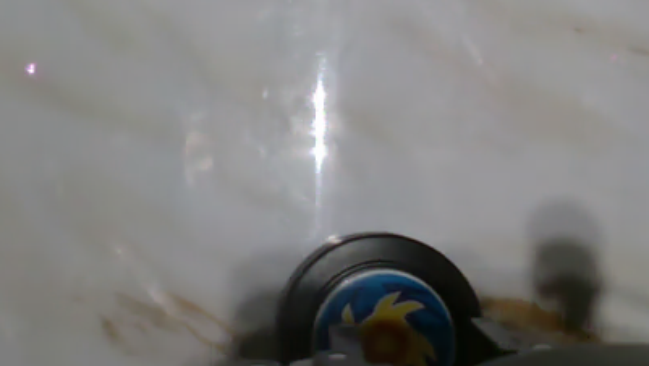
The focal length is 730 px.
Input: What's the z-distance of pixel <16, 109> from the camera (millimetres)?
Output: approx. 277 millimetres
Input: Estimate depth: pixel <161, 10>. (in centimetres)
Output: approx. 28.1 centimetres
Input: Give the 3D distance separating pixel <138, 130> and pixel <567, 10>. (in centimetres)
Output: approx. 17.3 centimetres
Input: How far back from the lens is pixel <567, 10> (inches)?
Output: approx. 11.4 inches
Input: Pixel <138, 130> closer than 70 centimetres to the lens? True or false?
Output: true
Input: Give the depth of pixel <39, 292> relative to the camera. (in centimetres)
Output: approx. 27.7 centimetres
